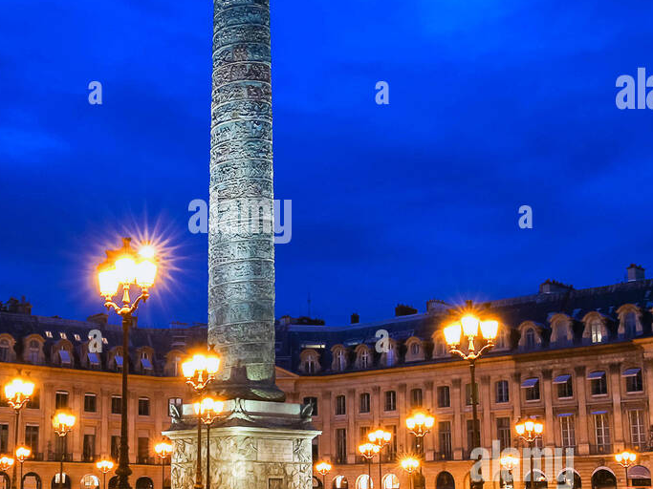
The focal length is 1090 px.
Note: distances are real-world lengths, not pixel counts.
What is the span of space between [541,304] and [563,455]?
9.90 m

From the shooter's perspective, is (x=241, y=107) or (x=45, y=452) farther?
(x=45, y=452)

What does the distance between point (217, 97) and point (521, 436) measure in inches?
1361

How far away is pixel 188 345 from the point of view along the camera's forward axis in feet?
256

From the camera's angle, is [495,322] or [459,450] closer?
[495,322]

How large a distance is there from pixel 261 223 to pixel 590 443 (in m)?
34.3

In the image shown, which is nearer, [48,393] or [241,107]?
[241,107]

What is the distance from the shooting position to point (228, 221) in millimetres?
37899

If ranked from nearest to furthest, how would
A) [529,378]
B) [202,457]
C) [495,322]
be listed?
1. [495,322]
2. [202,457]
3. [529,378]

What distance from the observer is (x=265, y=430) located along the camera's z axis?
120 ft

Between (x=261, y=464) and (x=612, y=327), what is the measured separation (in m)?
34.7

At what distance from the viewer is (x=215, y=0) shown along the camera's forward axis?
131 feet

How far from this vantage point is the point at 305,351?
3071 inches

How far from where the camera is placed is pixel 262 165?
38.0 meters

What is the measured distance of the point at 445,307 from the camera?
74244 mm

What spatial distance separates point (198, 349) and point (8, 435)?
4027 cm

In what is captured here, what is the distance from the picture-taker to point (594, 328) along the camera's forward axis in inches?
2599

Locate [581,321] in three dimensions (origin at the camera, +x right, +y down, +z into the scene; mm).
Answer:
(15338, 4655, 67176)

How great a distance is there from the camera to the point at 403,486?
2724 inches

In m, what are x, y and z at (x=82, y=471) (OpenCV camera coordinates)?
(-16.16, 15.07, 71.14)

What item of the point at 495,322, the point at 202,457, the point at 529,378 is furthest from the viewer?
the point at 529,378

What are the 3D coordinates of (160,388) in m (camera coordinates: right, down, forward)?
(-11.78, 10.19, 76.46)

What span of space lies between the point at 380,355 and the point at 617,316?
16082 mm
